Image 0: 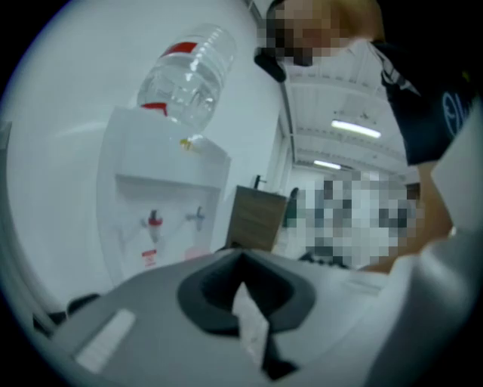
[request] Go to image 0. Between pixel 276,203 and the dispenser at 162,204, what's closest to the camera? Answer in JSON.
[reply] {"value": "dispenser at 162,204"}
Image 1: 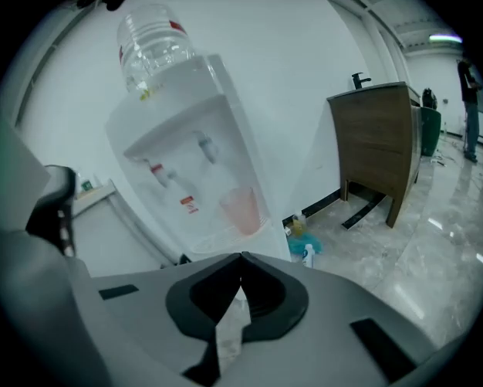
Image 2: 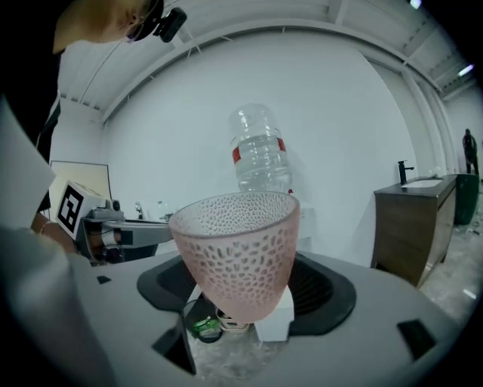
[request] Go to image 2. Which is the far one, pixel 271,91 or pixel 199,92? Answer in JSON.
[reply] {"value": "pixel 199,92"}
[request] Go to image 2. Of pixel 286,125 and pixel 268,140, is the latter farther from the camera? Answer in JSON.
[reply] {"value": false}
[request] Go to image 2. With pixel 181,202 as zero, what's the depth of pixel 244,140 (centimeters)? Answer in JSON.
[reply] {"value_cm": -38.9}
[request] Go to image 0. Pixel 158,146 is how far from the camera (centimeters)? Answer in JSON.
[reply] {"value_cm": 15.4}
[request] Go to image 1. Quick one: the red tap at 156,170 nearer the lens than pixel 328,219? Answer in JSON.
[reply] {"value": true}
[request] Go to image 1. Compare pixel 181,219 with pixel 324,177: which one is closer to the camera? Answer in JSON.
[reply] {"value": "pixel 181,219"}
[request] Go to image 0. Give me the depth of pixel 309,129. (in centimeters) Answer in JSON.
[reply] {"value_cm": 277.3}
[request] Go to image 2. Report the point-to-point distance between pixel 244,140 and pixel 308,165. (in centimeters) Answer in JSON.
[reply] {"value_cm": 45.2}
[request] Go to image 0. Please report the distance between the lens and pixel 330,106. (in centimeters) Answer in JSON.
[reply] {"value_cm": 168.2}
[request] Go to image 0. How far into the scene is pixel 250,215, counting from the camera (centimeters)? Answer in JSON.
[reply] {"value_cm": 101.6}
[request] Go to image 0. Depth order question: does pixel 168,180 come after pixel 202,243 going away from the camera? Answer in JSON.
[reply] {"value": false}
